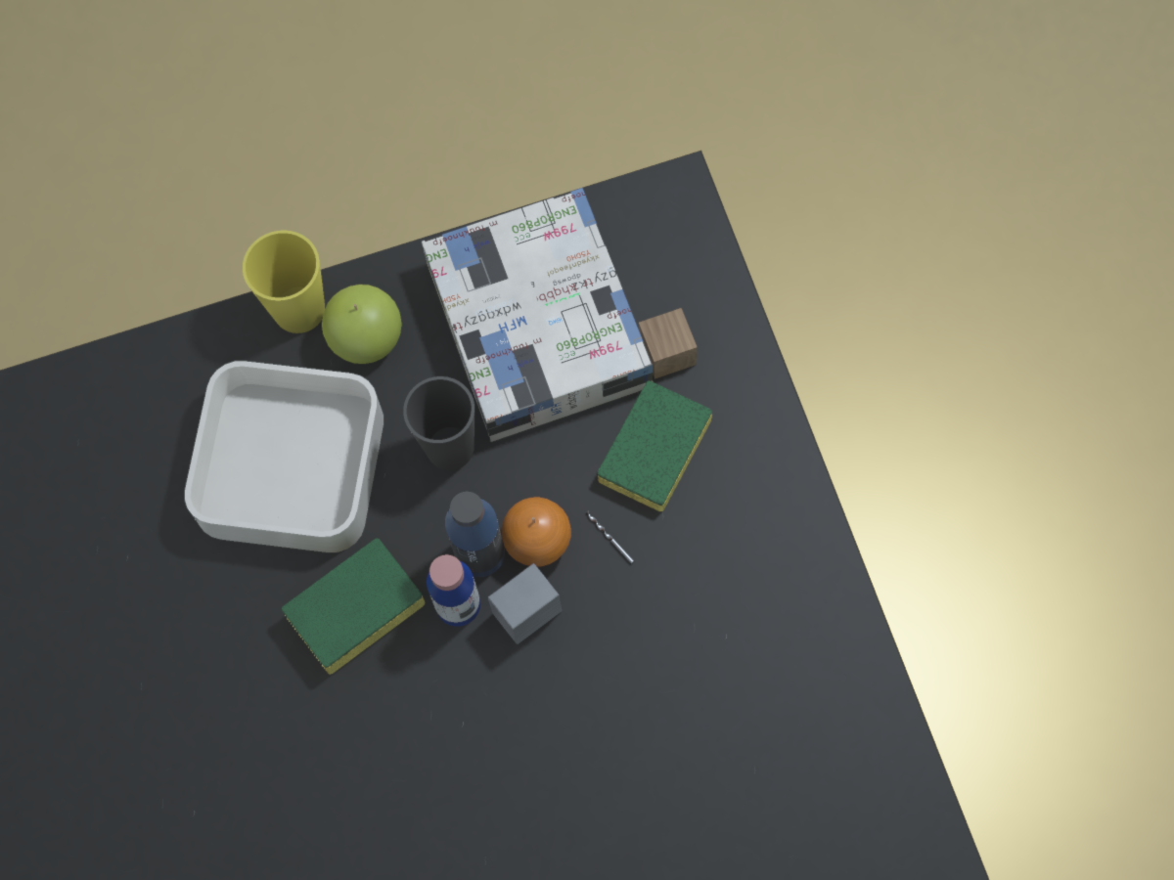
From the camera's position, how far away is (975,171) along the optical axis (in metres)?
2.900

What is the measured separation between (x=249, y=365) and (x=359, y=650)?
0.304 meters

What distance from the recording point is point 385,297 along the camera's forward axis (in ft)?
6.811

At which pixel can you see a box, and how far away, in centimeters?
[537, 314], 206.3 centimeters

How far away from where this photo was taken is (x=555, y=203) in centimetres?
210.5

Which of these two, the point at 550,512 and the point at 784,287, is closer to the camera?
the point at 550,512

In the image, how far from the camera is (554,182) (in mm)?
2920

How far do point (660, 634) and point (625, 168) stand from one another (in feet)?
3.532

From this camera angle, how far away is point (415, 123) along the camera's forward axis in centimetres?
296.2

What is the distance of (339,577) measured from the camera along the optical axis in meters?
2.005

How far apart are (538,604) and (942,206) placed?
116.5cm

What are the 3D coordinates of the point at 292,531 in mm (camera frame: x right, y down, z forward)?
(-281, 87, 2004)

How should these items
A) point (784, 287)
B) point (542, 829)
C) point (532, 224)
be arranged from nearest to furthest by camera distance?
point (542, 829)
point (532, 224)
point (784, 287)

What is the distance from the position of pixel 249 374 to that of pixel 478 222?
27.4 centimetres

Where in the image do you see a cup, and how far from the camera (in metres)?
(442, 419), 2.068 metres

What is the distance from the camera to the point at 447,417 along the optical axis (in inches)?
81.24

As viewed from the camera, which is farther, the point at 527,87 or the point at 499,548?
the point at 527,87

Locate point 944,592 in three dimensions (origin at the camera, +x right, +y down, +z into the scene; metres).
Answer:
(0.458, 0.195, 2.693)

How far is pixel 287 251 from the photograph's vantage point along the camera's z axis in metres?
2.083
